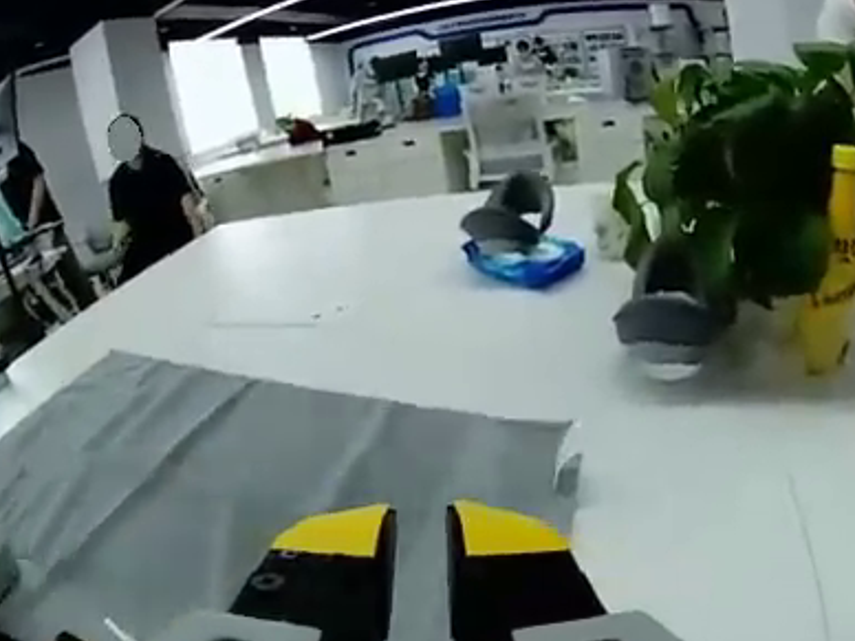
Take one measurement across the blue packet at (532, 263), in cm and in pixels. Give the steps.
Physical size ≈ 15.0 cm
Edges: (475, 267), (583, 260)
Size in pixels = √((583 − 475)² + (267 − 260)²) = 108 px
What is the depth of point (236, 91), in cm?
540.7
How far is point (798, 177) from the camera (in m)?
0.268
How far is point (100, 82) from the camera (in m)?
3.430
